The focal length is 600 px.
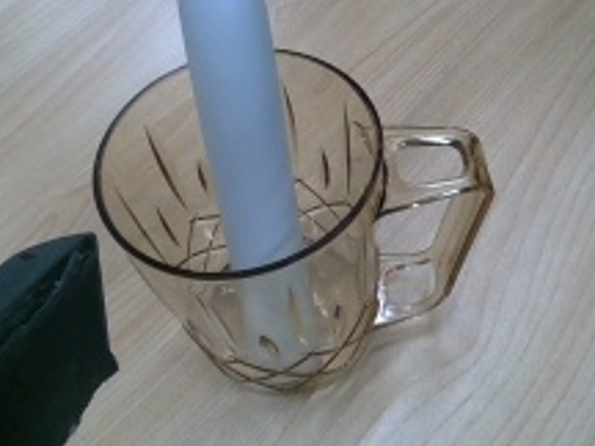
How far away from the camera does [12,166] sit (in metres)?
0.30

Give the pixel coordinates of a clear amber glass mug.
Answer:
(331,309)

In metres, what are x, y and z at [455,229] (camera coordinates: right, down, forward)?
(0.049, 0.002, 0.185)

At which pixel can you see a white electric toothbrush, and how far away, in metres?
(232,100), 0.159 metres

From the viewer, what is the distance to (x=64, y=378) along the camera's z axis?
0.265 feet

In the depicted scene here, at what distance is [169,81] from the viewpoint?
0.18 meters

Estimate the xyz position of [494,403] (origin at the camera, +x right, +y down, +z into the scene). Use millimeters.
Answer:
(70, 64, 211)

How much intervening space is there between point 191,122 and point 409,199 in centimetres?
7.3

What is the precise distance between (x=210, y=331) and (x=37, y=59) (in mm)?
249

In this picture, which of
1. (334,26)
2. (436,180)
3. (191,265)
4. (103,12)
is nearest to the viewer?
(436,180)

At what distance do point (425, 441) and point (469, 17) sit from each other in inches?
8.91

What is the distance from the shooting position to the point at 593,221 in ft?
0.81

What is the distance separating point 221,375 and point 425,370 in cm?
7.7

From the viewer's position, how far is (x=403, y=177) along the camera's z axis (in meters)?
0.17

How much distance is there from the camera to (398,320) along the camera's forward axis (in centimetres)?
22.3

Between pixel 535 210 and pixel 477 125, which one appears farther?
pixel 477 125

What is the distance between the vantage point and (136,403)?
8.92 inches

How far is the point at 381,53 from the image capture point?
0.32 metres

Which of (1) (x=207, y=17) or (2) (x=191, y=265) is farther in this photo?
(2) (x=191, y=265)
